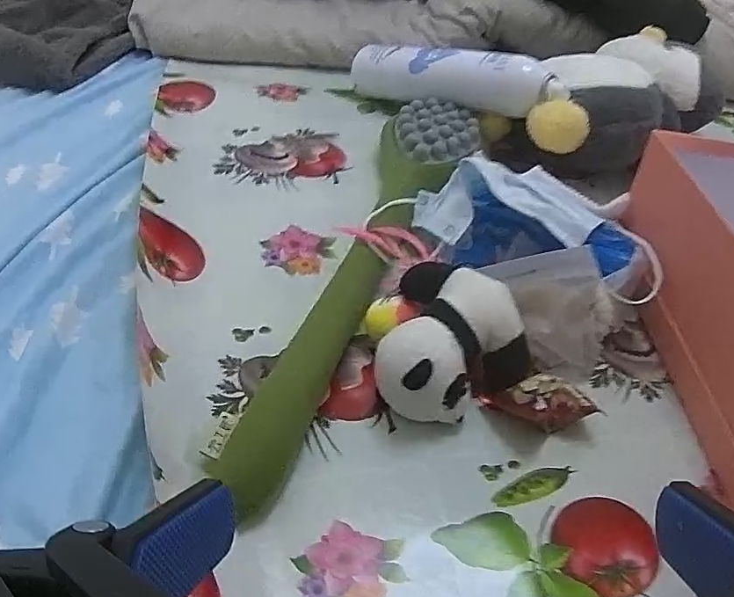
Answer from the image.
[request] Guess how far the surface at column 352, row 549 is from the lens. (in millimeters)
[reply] 330mm
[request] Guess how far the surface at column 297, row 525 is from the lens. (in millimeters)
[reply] 339mm
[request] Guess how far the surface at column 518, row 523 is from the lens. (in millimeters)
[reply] 345mm
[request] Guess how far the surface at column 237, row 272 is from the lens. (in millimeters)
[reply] 479mm
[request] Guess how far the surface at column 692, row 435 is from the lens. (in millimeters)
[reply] 401mm
